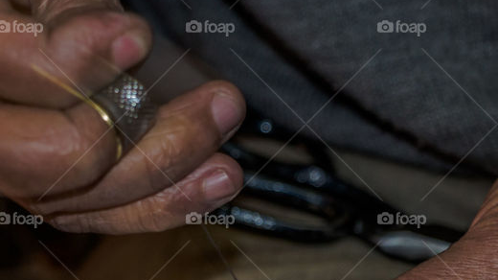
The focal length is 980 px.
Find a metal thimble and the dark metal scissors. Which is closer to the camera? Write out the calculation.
Metal thimble: at (127, 106), depth ≈ 31.4 cm
Dark metal scissors: at (322, 201), depth ≈ 39.4 cm
Comparison: 31.4 < 39.4
Answer: metal thimble
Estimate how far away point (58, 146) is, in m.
0.305
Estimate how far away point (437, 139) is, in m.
0.397
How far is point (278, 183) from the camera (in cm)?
39.7
